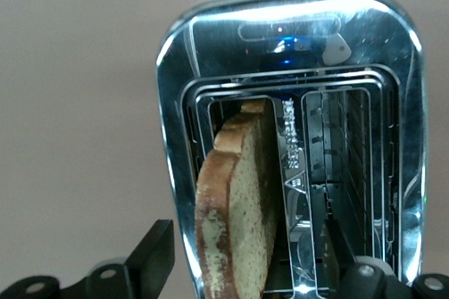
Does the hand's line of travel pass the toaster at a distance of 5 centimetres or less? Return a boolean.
false
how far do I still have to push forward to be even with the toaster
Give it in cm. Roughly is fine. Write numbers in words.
two centimetres
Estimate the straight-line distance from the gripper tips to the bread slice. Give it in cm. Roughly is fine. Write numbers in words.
two centimetres
